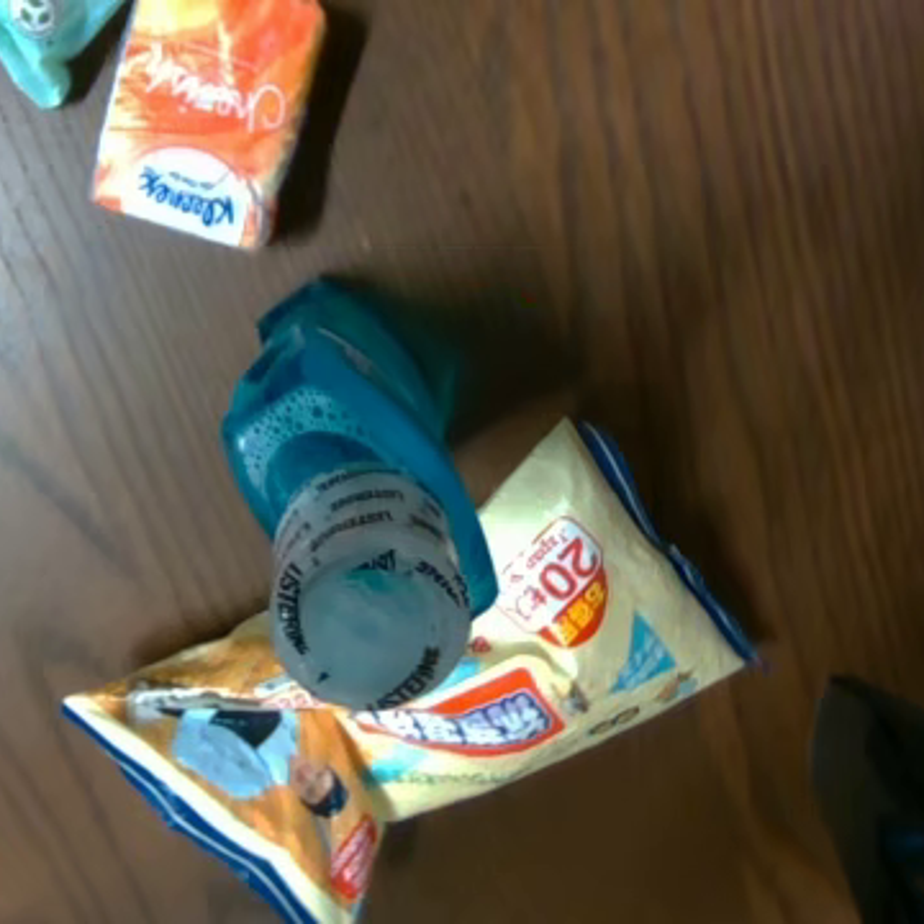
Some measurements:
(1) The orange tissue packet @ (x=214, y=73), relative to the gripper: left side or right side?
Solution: Left
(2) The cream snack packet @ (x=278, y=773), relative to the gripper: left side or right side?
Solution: Left
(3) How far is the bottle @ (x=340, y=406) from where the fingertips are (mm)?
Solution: Roughly 82mm
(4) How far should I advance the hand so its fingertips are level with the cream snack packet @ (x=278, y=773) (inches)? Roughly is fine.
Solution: Roughly 6in
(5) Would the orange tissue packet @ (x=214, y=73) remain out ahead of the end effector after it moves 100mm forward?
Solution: Yes
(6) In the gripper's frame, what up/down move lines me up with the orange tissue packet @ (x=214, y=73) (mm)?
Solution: 73mm up
